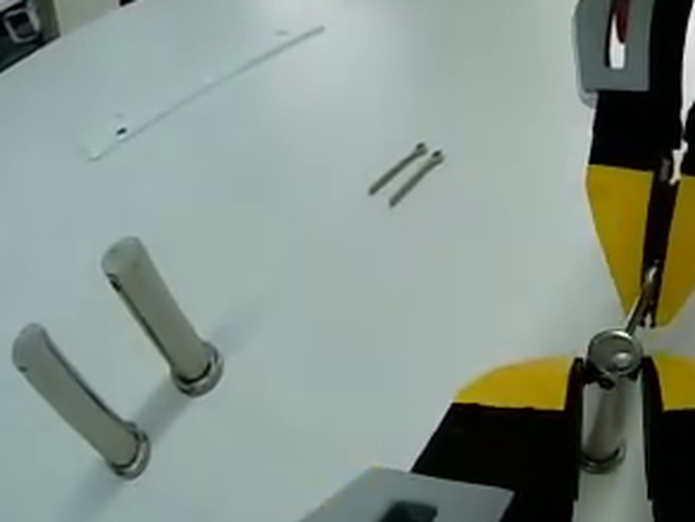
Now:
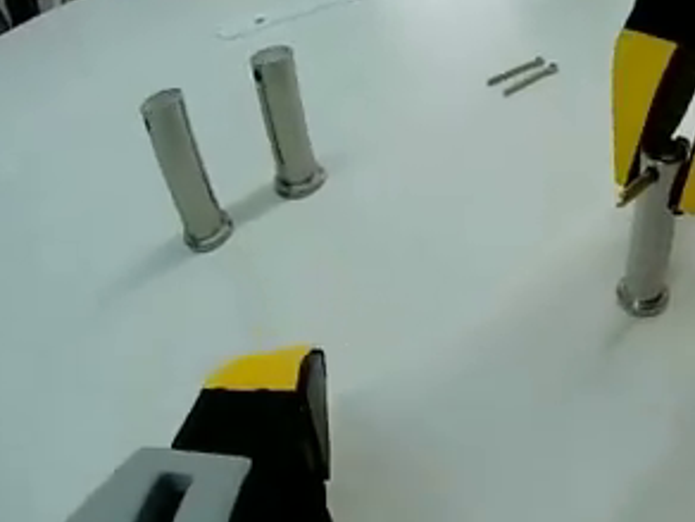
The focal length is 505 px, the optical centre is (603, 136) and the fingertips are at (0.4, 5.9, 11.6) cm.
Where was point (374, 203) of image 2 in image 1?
[278, 384]
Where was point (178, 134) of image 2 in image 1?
[54, 373]
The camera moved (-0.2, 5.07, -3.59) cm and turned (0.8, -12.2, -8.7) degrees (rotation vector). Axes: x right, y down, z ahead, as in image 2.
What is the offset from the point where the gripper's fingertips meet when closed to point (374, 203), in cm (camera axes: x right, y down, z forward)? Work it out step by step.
Same point in image 1: (278, 384)
Lens distortion: too large to triangulate
Depth ≈ 20.3 cm
Right of the camera ≈ -10.0 cm
Down from the camera ≈ 3.0 cm
From the fingertips = (right, down, depth) - fingertips = (-10.0, 3.0, 20.3) - (0.4, 5.9, 11.6) = (-10.4, -2.9, 8.7) cm
If I closed now, would that point be between the fingertips? no
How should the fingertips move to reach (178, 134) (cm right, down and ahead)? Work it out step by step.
Same point in image 1: (54, 373)
Lens distortion: too large to triangulate
Depth ≈ 13.9 cm
Right of the camera ≈ -15.9 cm
Down from the camera ≈ -0.1 cm
From the fingertips = (right, down, depth) - fingertips = (-15.9, -0.1, 13.9) - (0.4, 5.9, 11.6) = (-16.3, -6.0, 2.3) cm
If I closed now, would that point be between the fingertips? no
